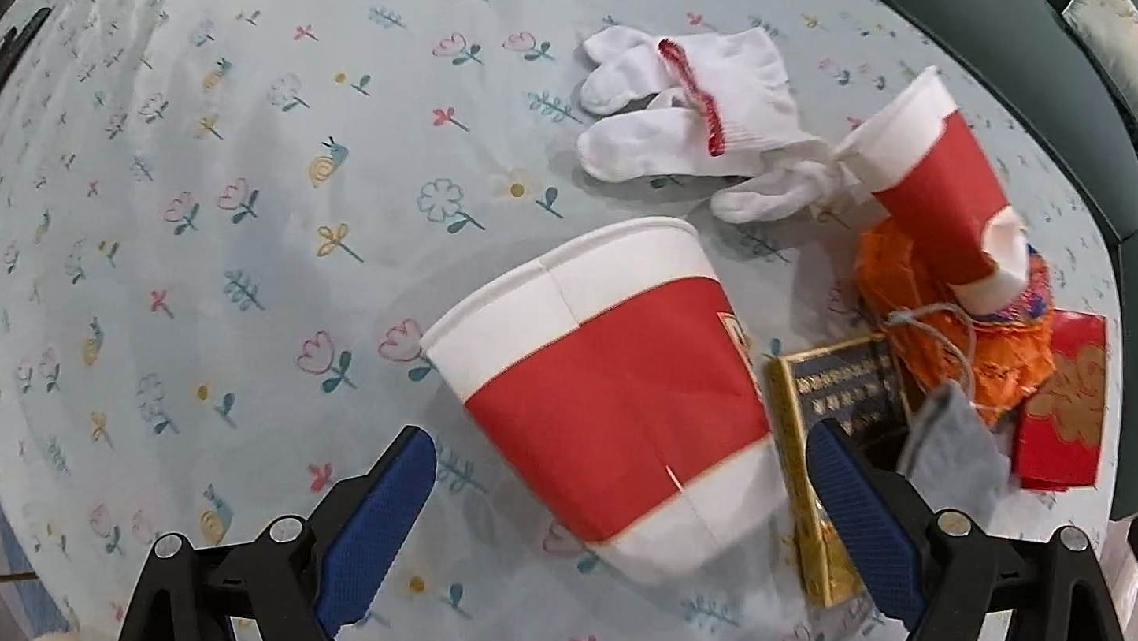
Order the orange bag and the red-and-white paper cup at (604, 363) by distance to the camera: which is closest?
the red-and-white paper cup
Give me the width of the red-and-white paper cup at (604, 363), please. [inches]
2.7 inches
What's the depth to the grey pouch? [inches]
5.4 inches
